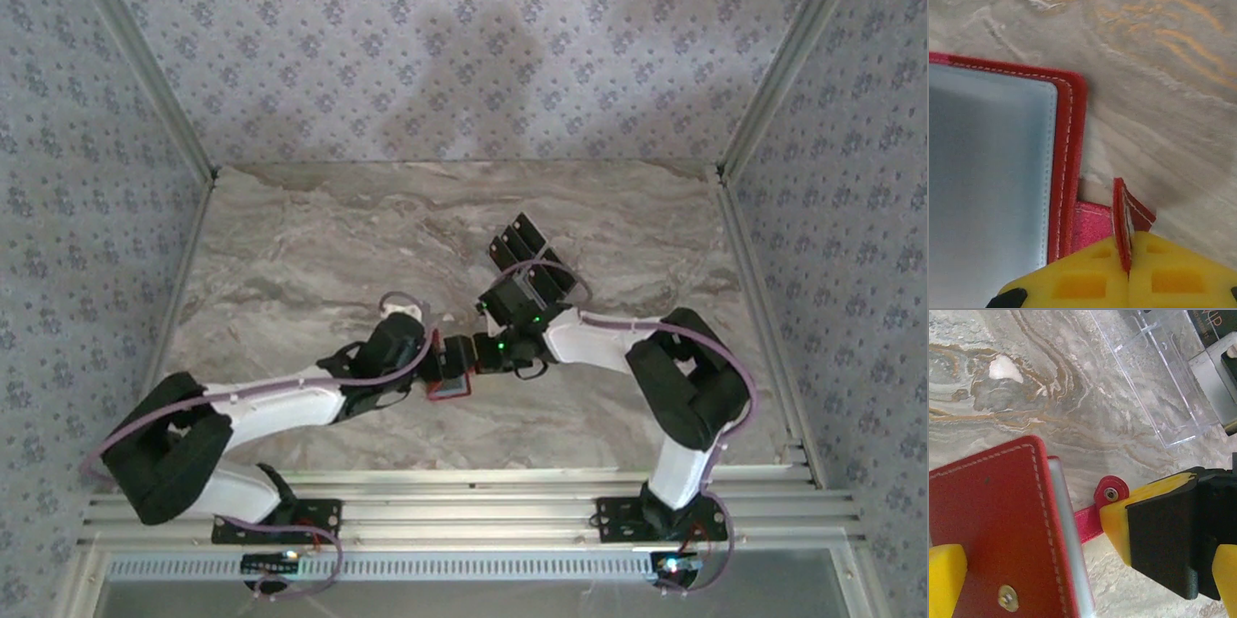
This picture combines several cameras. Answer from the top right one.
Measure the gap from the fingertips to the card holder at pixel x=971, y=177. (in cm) approximately 5.7 centimetres
